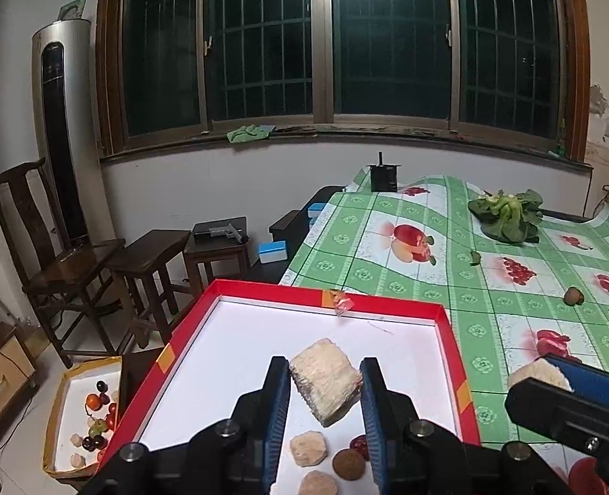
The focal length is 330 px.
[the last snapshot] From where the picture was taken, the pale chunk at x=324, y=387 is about ten centimetres away.
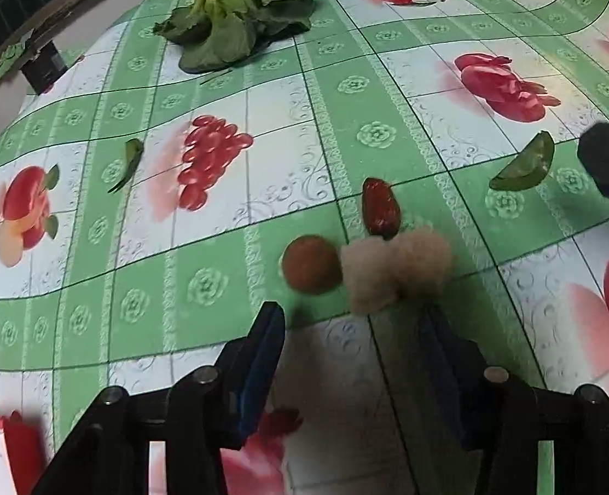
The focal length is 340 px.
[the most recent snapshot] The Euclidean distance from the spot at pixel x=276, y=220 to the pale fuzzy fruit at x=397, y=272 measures seven centimetres.
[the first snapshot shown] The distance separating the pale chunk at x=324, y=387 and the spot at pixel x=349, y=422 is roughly sixteen centimetres.
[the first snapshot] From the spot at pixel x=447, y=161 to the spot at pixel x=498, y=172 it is twenty-six centimetres.
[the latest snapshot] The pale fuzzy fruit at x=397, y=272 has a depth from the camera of thirteen centimetres.
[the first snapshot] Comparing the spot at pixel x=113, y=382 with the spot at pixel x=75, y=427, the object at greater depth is the spot at pixel x=113, y=382.
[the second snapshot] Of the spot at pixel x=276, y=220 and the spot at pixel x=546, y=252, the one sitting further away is the spot at pixel x=276, y=220.
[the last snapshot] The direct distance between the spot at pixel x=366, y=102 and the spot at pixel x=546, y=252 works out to fourteen centimetres.
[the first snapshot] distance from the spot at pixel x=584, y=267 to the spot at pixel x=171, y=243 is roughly one hundred forty-two centimetres
